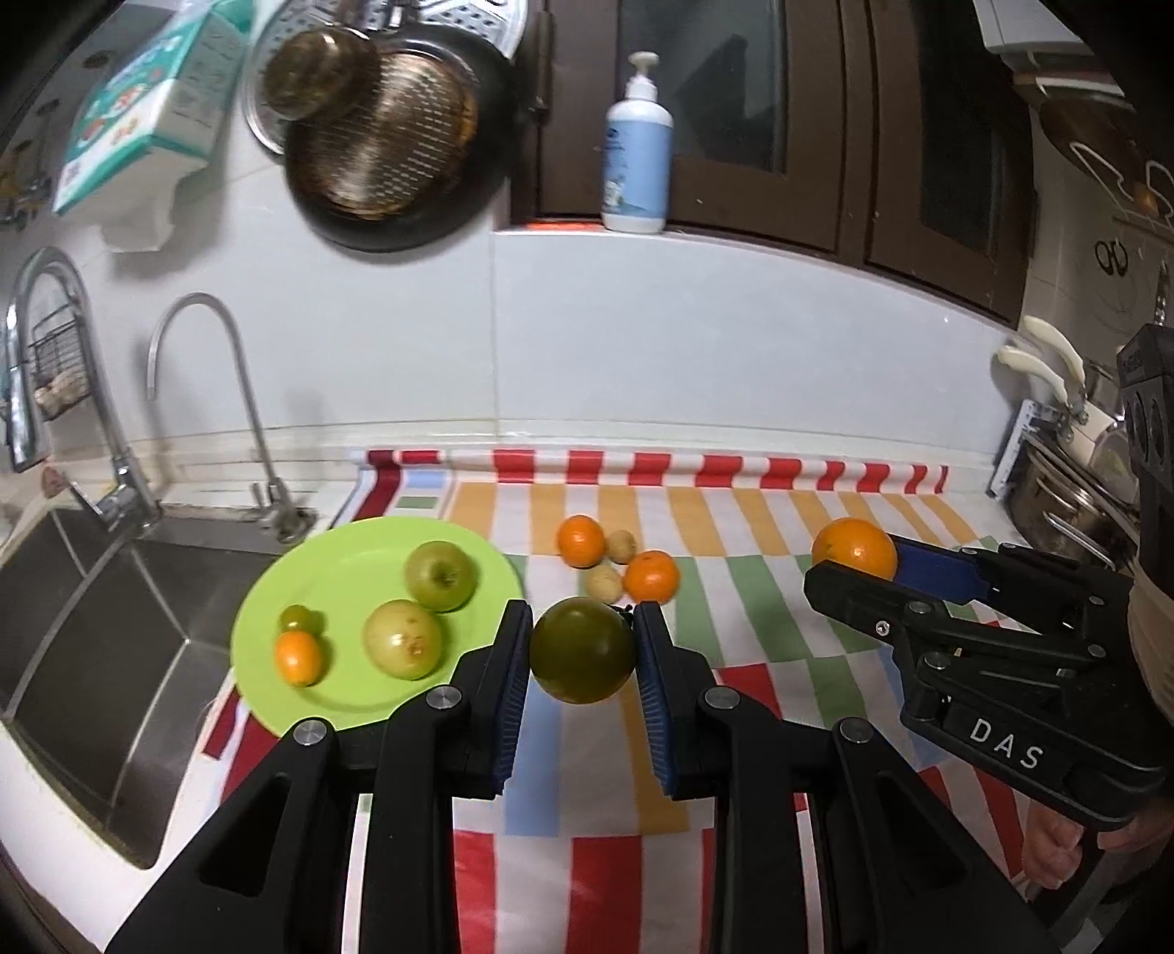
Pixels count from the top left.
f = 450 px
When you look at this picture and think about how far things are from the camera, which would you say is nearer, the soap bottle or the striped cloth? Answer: striped cloth
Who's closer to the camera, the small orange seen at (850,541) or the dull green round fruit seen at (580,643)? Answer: dull green round fruit
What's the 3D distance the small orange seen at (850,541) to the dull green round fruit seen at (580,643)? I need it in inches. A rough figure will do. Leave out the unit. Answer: 4
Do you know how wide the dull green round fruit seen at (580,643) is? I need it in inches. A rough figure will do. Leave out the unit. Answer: 1
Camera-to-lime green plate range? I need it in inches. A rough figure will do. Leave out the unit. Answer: 13
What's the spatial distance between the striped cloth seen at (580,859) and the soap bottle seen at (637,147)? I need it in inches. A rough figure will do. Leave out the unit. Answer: 20
